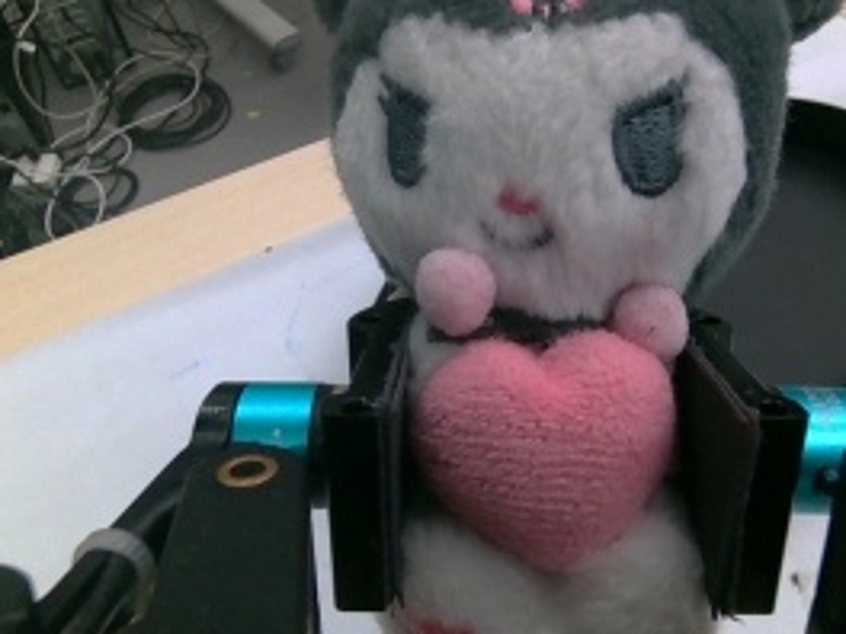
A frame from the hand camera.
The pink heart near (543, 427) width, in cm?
roughly 2.7 cm
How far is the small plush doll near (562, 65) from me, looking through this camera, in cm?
roughly 6.0 cm
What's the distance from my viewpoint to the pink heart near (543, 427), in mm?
roughly 70 mm
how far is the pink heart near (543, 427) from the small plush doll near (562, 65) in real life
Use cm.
roughly 3.4 cm
